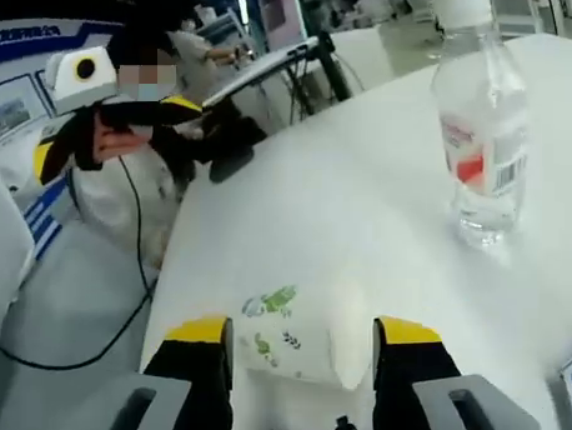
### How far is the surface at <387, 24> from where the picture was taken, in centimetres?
359

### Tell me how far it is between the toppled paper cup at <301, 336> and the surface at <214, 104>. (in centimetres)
46

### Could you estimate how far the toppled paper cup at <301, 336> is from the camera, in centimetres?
13

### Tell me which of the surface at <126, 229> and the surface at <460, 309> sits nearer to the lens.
surface at <460, 309>

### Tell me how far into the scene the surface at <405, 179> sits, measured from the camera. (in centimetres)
26

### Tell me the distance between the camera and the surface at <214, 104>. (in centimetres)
47

